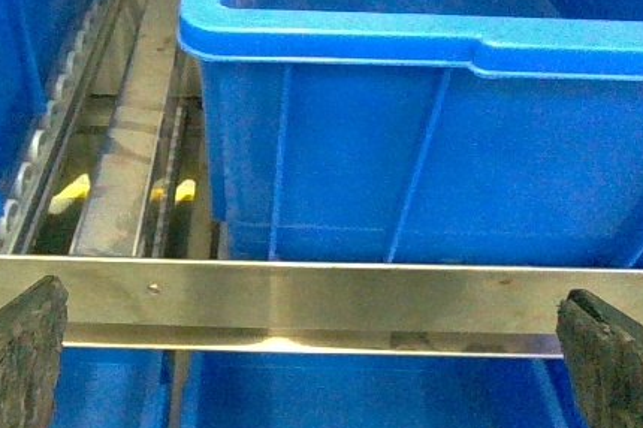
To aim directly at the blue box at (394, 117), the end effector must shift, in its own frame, down.
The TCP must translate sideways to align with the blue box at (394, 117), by 5 cm to the right.
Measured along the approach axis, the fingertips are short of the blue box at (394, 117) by 15 cm.
